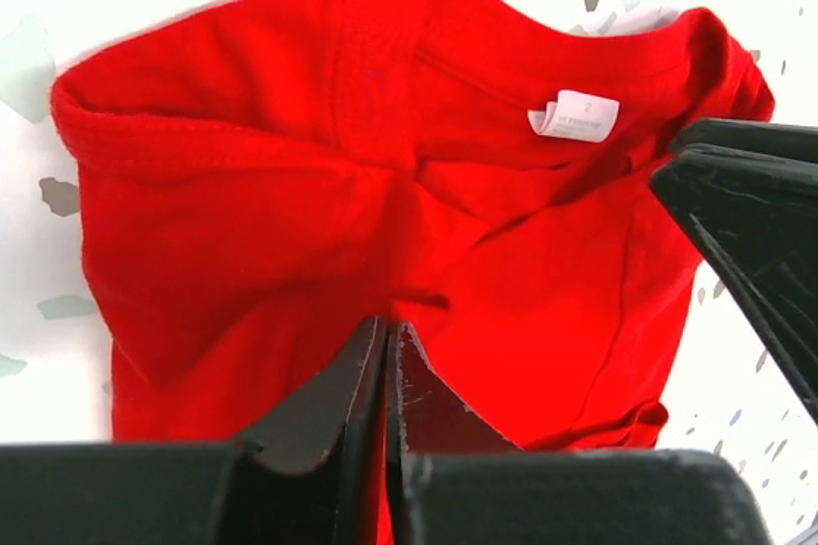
forward reach from the fingertips to the red cloth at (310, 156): 0.031 metres
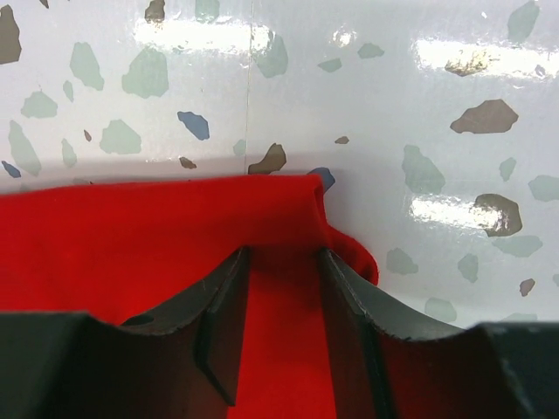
forward reach from the fingertips to the red cloth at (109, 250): 0.009 metres
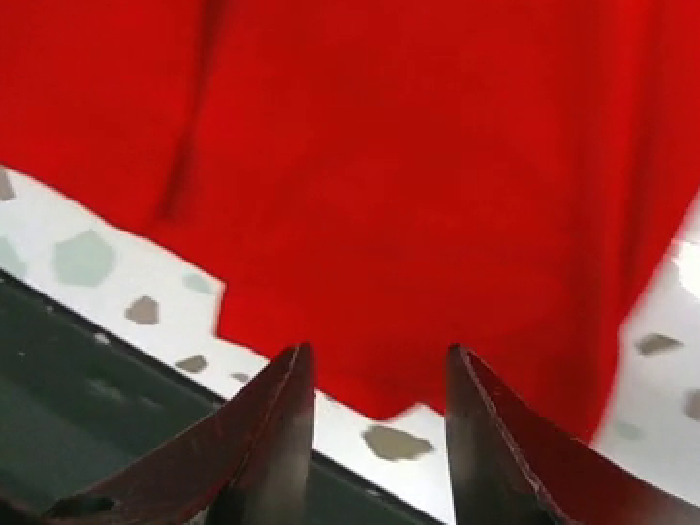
forward reach from the fingertips to the red cloth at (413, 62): 0.064 metres
